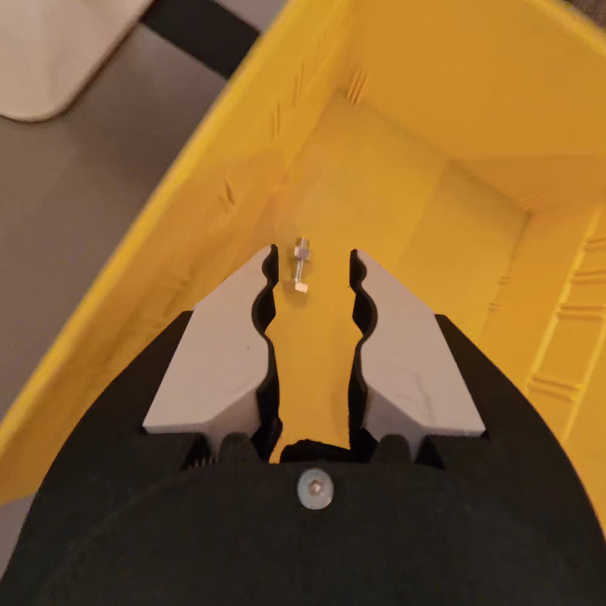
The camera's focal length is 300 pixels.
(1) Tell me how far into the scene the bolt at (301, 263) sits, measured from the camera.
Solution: 20.3cm
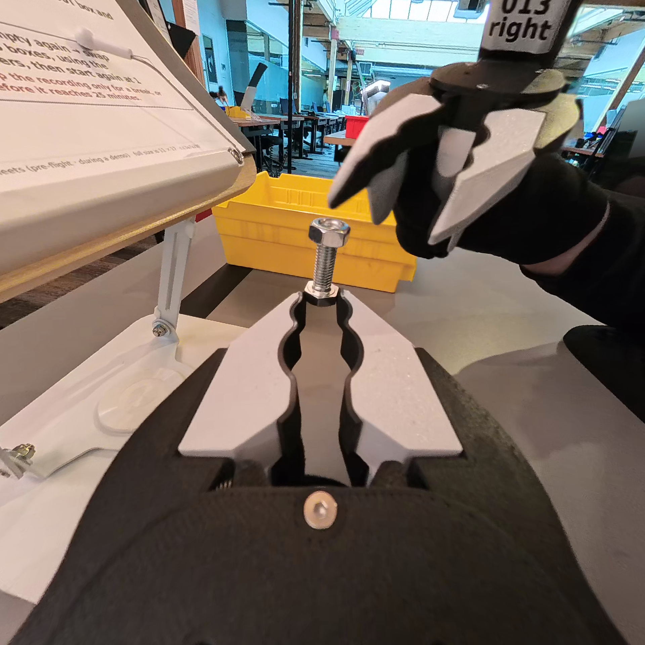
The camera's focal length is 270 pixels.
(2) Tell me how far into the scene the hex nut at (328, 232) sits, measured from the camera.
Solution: 11.5cm
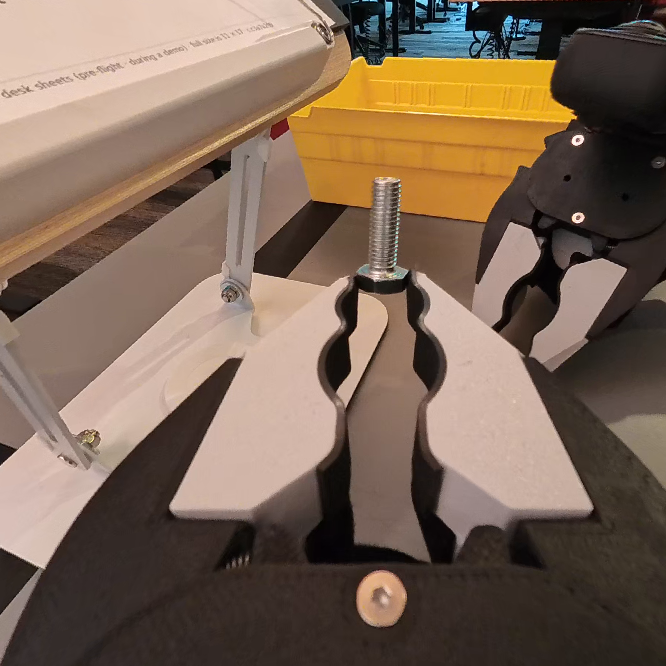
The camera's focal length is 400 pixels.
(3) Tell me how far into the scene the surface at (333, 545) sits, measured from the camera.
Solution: 19.5cm
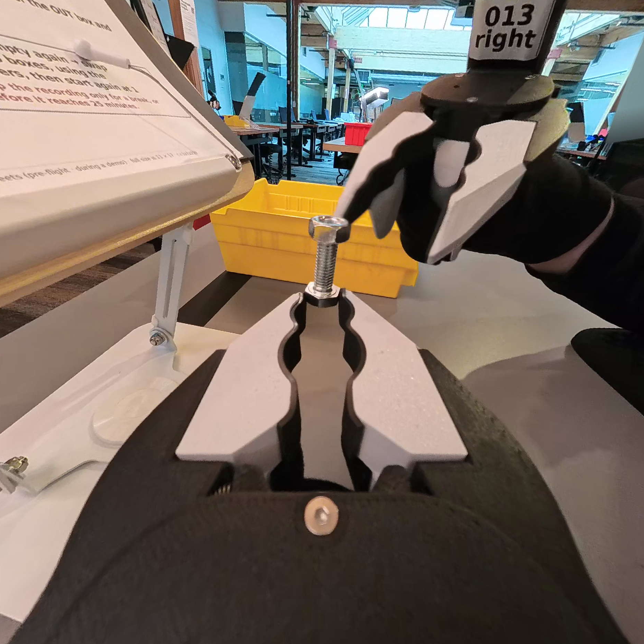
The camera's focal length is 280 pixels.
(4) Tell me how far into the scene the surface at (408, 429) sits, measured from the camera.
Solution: 6.8cm
